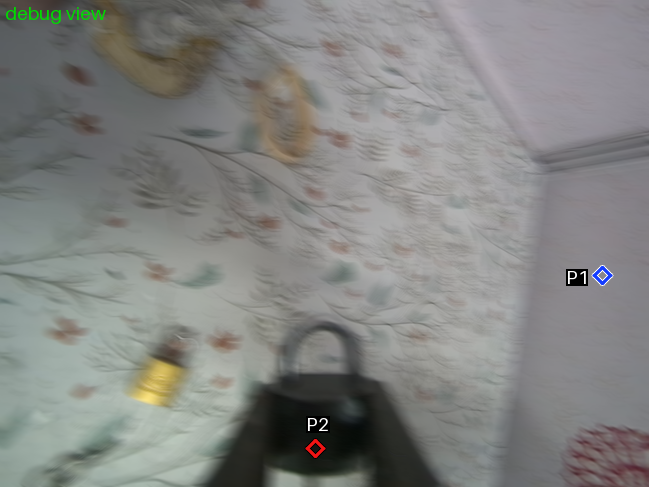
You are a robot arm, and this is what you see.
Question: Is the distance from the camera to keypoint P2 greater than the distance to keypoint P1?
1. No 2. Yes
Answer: 1

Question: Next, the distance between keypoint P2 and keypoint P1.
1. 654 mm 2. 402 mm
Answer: 1

